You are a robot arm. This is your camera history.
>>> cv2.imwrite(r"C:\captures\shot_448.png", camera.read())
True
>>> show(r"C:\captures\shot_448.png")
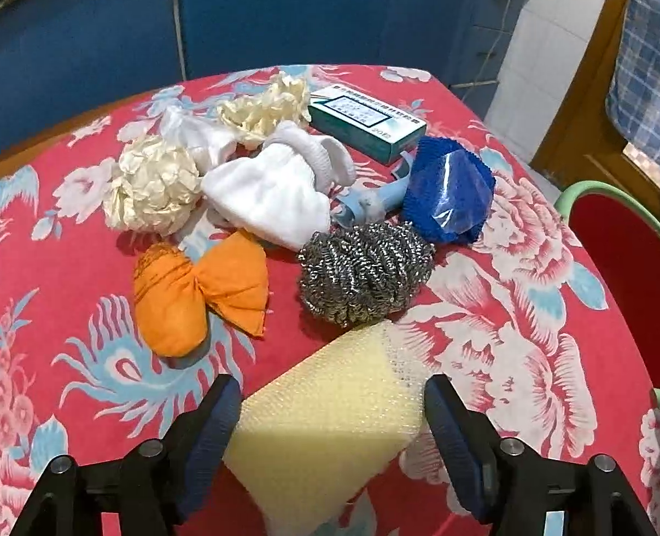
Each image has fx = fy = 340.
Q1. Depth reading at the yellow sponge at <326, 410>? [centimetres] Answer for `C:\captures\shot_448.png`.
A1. approximately 11.4 centimetres

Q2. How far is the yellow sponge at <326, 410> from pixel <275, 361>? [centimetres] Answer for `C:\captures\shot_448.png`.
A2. approximately 3.7 centimetres

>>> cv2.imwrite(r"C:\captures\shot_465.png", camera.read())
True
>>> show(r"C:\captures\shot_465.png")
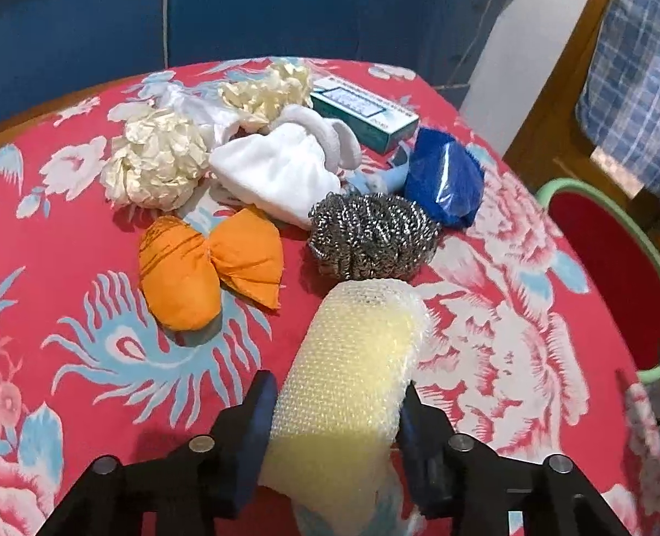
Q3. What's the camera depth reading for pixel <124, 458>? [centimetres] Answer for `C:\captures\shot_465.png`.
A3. approximately 9.9 centimetres

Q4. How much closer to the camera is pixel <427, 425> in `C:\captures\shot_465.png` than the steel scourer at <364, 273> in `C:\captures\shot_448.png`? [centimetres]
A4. 4.3 centimetres

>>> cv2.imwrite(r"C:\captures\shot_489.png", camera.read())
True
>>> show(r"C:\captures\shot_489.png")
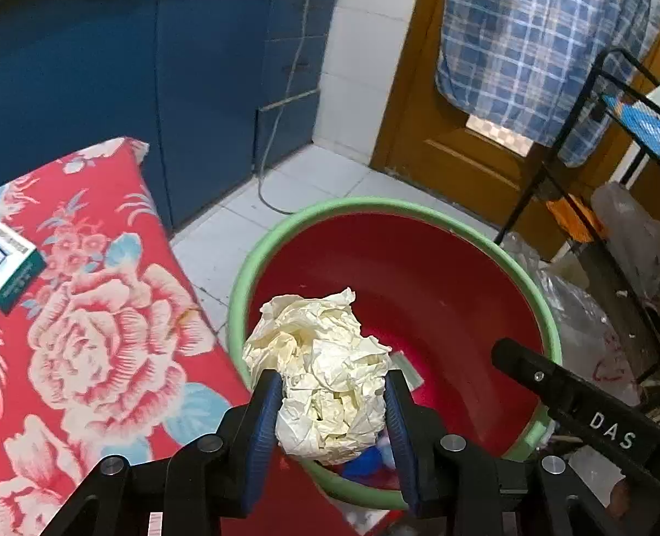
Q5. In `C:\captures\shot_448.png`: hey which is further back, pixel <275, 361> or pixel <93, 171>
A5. pixel <93, 171>

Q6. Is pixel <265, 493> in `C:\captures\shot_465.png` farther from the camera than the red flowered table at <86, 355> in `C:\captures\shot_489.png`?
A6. no

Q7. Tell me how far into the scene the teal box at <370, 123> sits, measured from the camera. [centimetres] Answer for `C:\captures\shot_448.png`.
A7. approximately 22.2 centimetres

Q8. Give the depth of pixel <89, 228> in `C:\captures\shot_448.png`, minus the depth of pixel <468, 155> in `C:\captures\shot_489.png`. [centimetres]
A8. -98.0 centimetres

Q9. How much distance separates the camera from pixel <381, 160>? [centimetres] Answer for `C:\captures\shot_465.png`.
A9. approximately 22.9 centimetres

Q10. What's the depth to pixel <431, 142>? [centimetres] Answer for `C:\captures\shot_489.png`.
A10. approximately 120.2 centimetres

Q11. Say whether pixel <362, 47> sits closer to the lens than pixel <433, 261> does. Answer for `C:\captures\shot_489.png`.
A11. no

